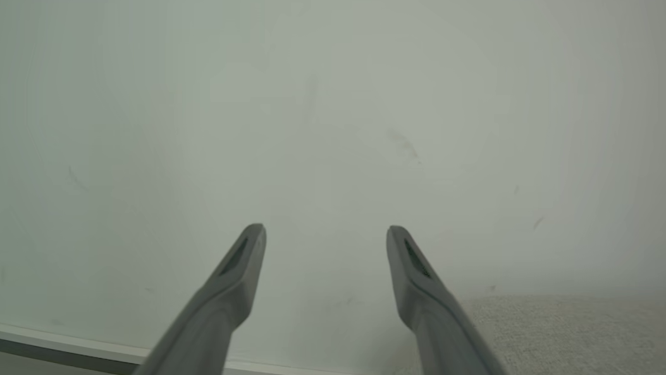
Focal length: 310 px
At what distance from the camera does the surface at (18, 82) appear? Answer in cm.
36.1 cm
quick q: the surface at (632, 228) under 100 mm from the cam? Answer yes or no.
no
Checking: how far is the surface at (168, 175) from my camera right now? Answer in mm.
375 mm
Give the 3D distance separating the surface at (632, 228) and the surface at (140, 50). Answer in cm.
55.9 cm
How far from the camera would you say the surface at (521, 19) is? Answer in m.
0.285 m
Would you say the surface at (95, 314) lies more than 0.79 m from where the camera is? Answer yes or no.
no
